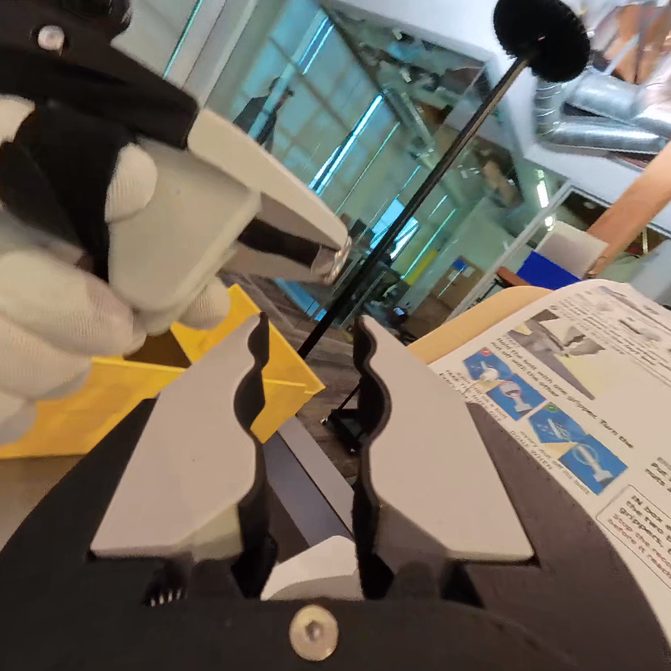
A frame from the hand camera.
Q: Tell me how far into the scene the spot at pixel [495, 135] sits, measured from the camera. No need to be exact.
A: 4.04m.
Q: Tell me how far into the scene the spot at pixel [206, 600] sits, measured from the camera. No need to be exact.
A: 0.05m.
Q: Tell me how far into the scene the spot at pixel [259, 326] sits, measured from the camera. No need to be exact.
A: 0.12m.
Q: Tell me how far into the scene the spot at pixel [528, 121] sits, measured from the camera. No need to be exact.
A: 3.61m.
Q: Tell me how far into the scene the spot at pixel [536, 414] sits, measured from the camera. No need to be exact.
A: 0.30m.
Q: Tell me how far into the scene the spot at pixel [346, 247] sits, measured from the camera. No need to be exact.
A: 0.14m.
